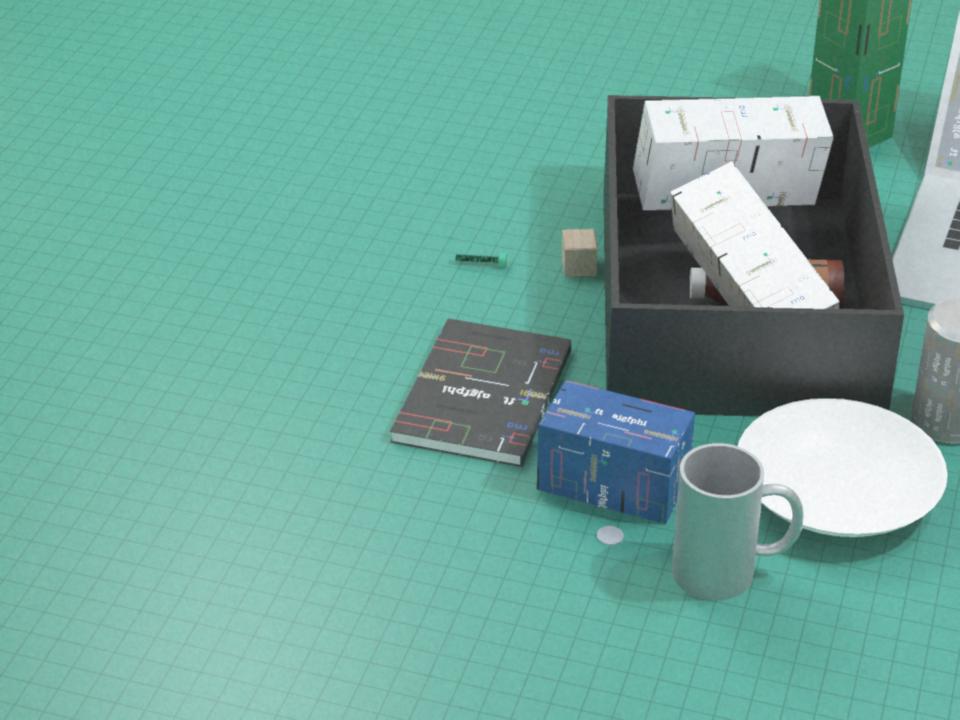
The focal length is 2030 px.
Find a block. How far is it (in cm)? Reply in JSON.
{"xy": [579, 252], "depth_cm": 204.3}
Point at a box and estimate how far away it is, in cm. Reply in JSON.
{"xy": [739, 136], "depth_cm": 199.2}
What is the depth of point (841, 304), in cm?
198.1
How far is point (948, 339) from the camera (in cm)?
178.2
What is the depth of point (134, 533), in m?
1.753
